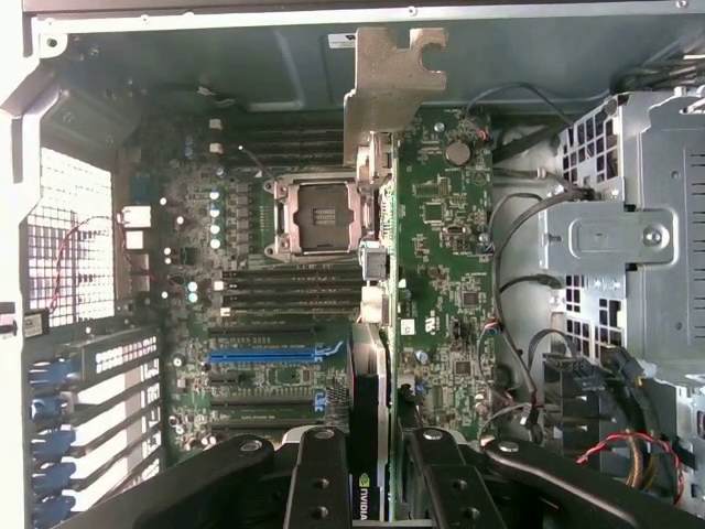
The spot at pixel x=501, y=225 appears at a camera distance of 37.4cm.
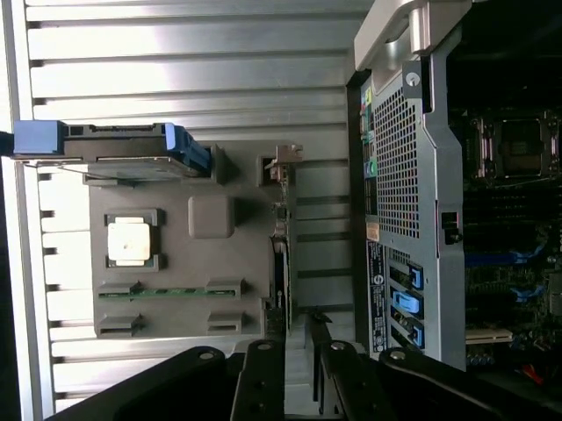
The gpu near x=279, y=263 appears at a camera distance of 29.4cm.
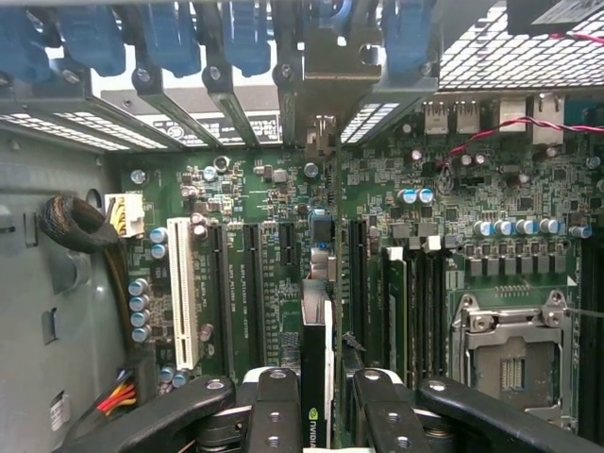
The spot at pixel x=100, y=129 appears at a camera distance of 14.9cm.
